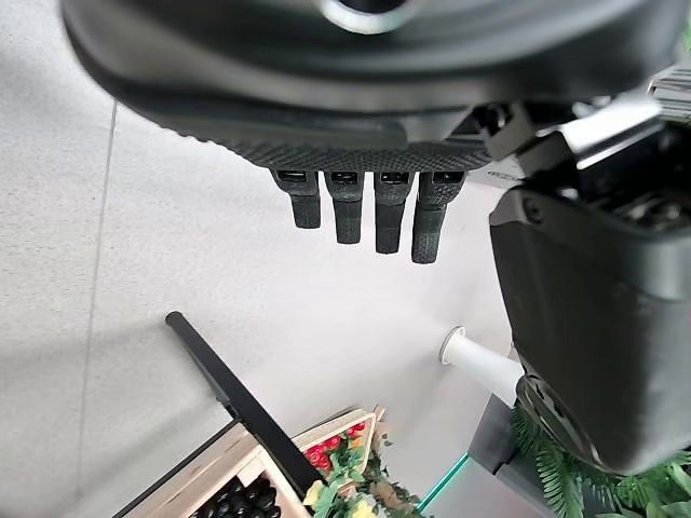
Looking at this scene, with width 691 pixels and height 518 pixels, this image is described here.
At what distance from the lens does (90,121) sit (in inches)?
18.15

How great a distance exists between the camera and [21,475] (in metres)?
0.547

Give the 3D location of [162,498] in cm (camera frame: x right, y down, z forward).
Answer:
(-22.6, 25.8, 36.8)

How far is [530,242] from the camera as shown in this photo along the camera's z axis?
0.212 ft

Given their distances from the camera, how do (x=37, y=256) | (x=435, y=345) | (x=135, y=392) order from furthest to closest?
1. (x=435, y=345)
2. (x=135, y=392)
3. (x=37, y=256)

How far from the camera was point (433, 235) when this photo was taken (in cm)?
15.6

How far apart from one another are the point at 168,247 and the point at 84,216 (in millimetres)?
127

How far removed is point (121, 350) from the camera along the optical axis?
1.967 feet

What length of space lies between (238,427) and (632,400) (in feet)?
1.586

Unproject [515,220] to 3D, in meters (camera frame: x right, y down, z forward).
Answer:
(0.031, -0.010, 0.067)

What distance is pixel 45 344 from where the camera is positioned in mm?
518

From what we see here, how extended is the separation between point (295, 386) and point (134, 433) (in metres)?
0.409

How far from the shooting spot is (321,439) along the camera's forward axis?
111.1 centimetres

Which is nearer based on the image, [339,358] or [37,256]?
[37,256]

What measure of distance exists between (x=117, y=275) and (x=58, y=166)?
0.181 m

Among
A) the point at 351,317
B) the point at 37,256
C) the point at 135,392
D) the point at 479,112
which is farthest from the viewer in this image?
the point at 351,317

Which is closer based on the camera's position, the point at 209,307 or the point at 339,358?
the point at 209,307

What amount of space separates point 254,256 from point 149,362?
0.939ft

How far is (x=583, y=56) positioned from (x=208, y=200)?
2.152ft

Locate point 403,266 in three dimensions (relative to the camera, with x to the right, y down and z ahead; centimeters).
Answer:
(13.9, -1.0, 114.8)

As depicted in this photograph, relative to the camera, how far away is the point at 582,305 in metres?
0.059

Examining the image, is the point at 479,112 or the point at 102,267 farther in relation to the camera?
the point at 102,267

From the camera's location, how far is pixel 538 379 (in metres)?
0.079
